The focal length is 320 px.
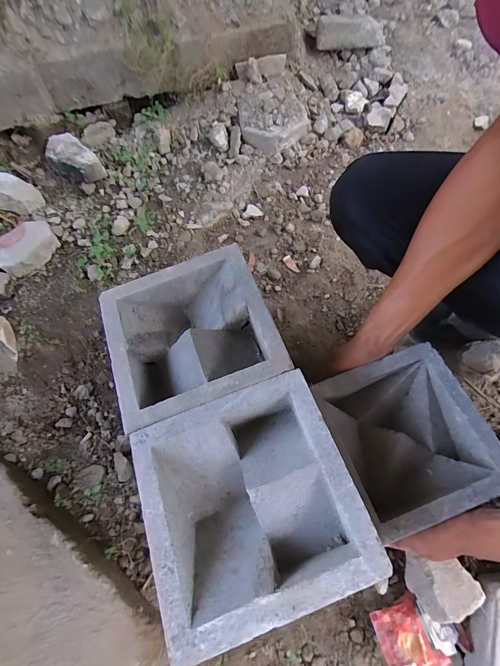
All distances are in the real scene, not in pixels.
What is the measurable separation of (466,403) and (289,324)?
381 mm

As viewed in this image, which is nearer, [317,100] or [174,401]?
[174,401]

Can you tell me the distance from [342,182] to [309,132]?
2.218 feet

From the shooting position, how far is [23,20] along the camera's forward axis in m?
0.721

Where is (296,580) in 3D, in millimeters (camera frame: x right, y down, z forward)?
(41, 217, 272)

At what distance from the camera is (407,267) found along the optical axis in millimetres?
391

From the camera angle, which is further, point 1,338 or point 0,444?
point 1,338

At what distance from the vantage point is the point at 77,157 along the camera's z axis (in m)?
0.866

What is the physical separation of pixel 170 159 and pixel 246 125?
24.5cm

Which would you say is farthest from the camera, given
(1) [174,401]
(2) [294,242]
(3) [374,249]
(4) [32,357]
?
(2) [294,242]

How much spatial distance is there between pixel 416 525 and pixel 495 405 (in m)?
0.364

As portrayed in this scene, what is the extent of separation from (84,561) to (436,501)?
499mm

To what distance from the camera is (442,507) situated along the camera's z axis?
1.181 feet

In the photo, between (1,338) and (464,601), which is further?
(1,338)

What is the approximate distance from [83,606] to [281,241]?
2.690 feet

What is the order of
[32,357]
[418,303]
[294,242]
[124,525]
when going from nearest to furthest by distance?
1. [418,303]
2. [124,525]
3. [32,357]
4. [294,242]

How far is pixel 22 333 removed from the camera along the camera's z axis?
2.354 feet

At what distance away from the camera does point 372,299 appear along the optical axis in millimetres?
736

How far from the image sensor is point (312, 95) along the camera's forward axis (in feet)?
3.430

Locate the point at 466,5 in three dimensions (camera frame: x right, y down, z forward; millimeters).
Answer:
(795, -1202, 1191)

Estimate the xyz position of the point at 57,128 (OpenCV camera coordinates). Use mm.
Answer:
(-537, -569, 904)

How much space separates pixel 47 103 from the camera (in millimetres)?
844

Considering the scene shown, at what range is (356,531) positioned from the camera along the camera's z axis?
0.906 feet
